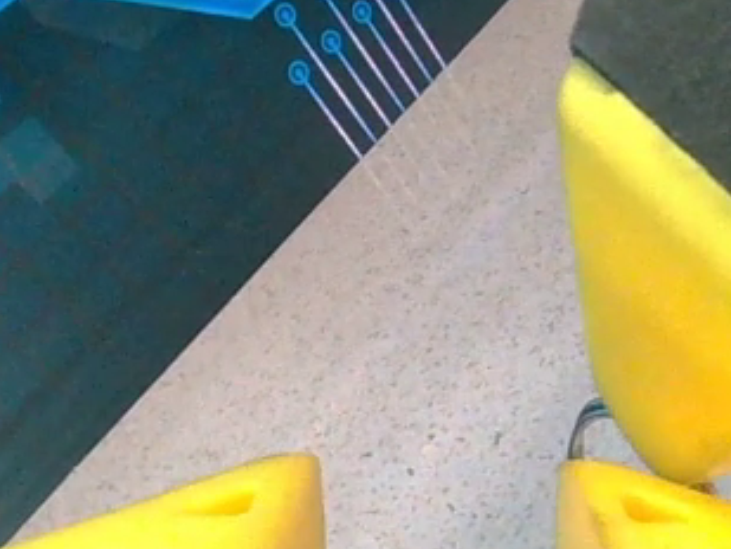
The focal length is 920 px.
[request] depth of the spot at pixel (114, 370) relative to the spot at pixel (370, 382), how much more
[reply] The depth of the spot at pixel (114, 370) exceeds that of the spot at pixel (370, 382) by 0.110 m.
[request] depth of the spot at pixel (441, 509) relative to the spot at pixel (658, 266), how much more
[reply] The depth of the spot at pixel (441, 509) exceeds that of the spot at pixel (658, 266) by 0.357 m.
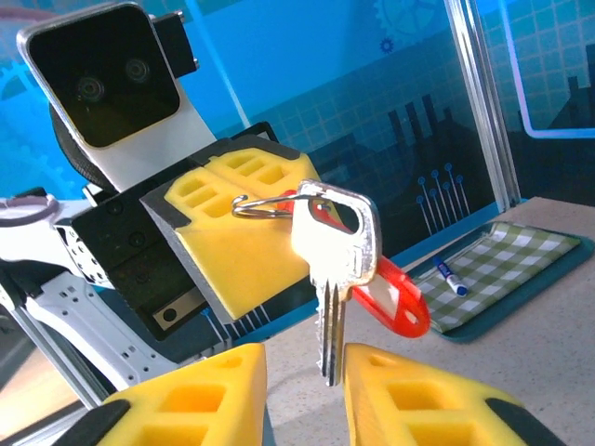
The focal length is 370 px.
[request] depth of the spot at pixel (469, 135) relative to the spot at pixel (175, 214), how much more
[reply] The depth of the spot at pixel (469, 135) exceeds that of the spot at pixel (175, 214) by 0.714 m.
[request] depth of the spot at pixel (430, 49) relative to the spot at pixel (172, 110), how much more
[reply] The depth of the spot at pixel (430, 49) exceeds that of the spot at pixel (172, 110) by 0.608 m.
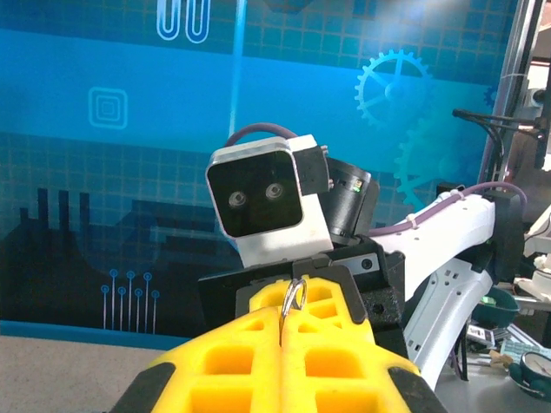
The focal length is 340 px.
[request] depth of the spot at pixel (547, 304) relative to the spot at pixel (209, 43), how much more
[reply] The depth of the spot at pixel (547, 304) exceeds that of the spot at pixel (209, 43) by 0.444 m.
